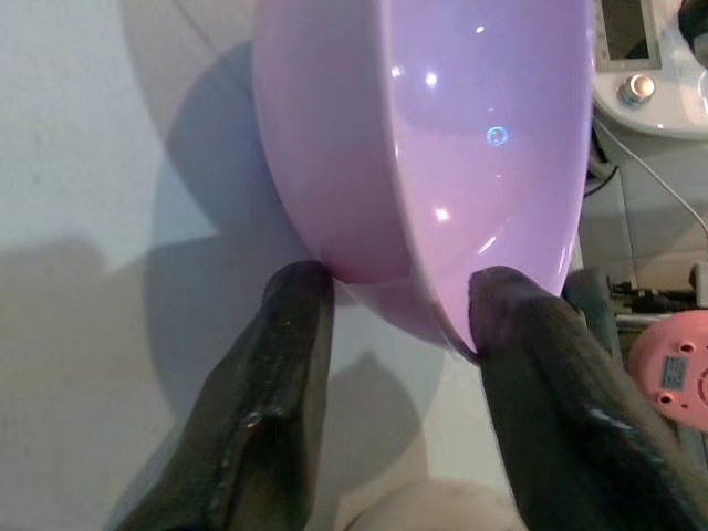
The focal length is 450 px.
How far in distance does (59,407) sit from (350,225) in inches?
2.27

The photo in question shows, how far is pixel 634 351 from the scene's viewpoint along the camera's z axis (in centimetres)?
42.1

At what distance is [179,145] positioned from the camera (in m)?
0.099

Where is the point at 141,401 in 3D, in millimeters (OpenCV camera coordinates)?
(-41, 27, 84)

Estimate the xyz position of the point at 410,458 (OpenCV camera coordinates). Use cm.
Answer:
(1.9, 7.1, 15.8)

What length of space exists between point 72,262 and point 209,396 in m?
0.039

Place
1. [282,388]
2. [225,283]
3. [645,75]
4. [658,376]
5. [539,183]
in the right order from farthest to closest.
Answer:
1. [645,75]
2. [658,376]
3. [539,183]
4. [225,283]
5. [282,388]

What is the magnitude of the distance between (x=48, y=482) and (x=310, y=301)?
2.00 inches

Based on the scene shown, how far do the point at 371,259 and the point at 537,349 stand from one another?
0.031 meters

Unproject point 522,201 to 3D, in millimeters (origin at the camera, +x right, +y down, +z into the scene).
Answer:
(62, -21, 168)

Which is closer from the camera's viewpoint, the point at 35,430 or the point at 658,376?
the point at 35,430

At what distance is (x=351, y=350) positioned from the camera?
13.8 cm

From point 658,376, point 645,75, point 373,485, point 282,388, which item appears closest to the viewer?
point 282,388

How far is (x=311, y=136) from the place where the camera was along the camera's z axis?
74mm

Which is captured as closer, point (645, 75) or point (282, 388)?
point (282, 388)

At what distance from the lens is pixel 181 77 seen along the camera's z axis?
102 millimetres

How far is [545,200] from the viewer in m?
0.167

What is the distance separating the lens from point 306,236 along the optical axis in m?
0.098

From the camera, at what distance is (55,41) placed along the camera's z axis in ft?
0.272

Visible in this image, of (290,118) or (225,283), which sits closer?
(290,118)

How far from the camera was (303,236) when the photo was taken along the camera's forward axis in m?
0.101

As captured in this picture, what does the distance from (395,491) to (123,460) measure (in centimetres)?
9.5

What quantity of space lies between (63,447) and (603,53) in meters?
0.626
